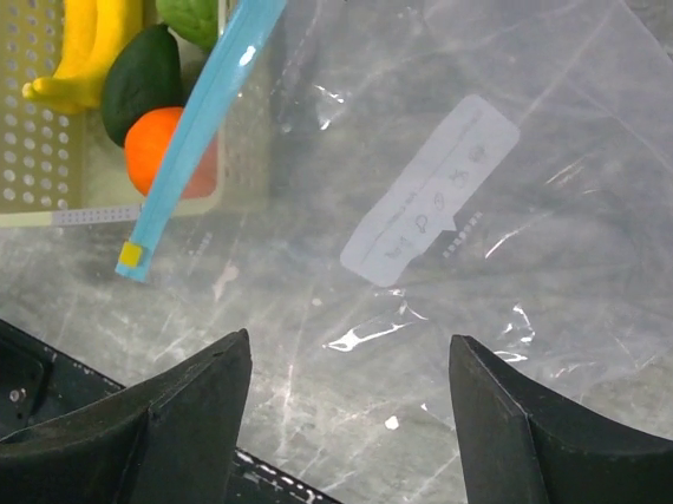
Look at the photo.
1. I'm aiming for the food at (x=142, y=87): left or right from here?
left
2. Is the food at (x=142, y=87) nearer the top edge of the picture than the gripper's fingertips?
Yes
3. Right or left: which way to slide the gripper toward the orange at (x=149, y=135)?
left
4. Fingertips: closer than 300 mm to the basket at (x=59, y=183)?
No
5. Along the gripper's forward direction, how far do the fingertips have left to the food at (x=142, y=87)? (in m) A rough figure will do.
0.28
